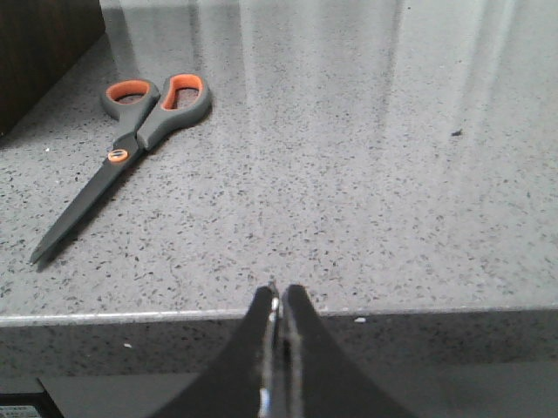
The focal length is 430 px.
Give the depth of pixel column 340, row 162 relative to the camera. It's 25.1 centimeters away.
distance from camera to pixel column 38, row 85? Looks like 32.1 centimeters.
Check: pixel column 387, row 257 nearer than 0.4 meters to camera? yep
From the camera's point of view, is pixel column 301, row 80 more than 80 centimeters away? nope
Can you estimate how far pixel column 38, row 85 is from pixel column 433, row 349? I get 31.9 centimeters.
